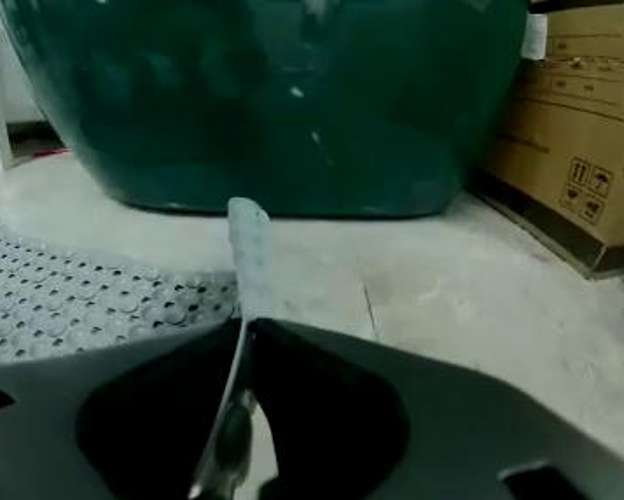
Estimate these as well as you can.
Not the pixel distance, the real one: how far is the surface at column 425, row 62 from the surface at column 165, row 299?
around 42.5 centimetres
At what distance from the camera does the surface at column 165, row 299 appear?
around 25.7 centimetres
Depth estimate for the surface at column 374, row 168, please.
around 40.2 centimetres
Tell me if the surface at column 104, row 128 is nearer to the camera than 70 centimetres.
yes
From where the camera stands, is the surface at column 257, row 7 or the surface at column 325, row 67 closer?
the surface at column 257, row 7
